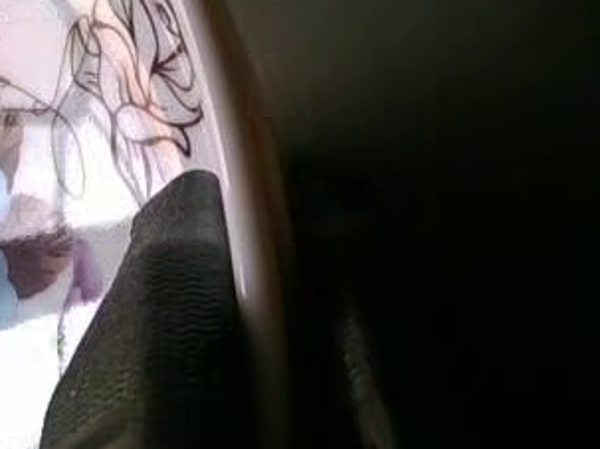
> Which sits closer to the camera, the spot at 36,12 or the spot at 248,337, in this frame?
The nearer one is the spot at 248,337.
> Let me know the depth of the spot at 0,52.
That's 5.2 inches.
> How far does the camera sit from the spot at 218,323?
Its depth is about 2.7 inches.
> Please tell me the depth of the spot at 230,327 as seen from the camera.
That's 2.7 inches.
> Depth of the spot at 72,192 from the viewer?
4.7 inches from the camera.
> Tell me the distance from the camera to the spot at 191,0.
It's about 3.0 inches away.
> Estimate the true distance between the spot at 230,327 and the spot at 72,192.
Around 2.4 inches.
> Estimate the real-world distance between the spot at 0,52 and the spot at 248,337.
My estimate is 3.4 inches.
